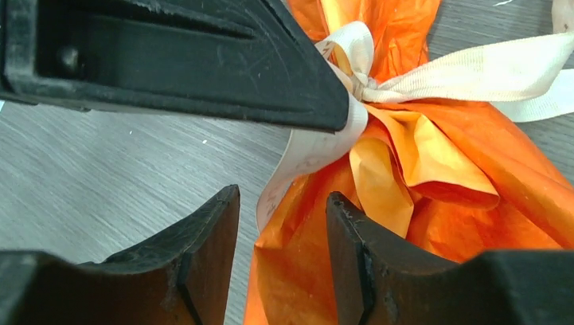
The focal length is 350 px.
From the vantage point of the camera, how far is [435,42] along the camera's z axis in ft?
0.688

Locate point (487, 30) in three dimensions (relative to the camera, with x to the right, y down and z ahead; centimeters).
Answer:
(11.8, -7.7, 20.0)

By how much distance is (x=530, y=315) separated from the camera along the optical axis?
3.1 cm

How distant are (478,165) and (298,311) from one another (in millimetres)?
94

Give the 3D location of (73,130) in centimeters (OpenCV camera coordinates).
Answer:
(-20.1, -3.0, 32.2)

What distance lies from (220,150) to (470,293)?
22.8 centimetres

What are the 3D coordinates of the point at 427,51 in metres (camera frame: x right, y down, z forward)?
(0.081, -0.064, 0.198)

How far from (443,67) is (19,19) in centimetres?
14.0

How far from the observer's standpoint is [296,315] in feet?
0.487

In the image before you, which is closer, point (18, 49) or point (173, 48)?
point (18, 49)

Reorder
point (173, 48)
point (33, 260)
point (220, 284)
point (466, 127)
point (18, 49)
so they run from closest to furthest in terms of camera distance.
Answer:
point (33, 260)
point (18, 49)
point (173, 48)
point (220, 284)
point (466, 127)

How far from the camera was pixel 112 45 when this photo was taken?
80mm

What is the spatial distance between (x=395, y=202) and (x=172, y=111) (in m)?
0.094

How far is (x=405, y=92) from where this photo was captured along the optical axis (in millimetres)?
148

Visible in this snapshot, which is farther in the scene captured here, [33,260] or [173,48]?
[173,48]

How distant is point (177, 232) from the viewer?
0.312 ft

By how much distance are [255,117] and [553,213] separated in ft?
0.313

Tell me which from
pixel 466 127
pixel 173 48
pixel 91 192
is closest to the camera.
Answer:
pixel 173 48

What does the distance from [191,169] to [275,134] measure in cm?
7.3

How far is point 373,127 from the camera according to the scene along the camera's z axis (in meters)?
0.138

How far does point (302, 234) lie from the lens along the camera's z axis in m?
0.166

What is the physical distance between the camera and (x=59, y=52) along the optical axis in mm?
72
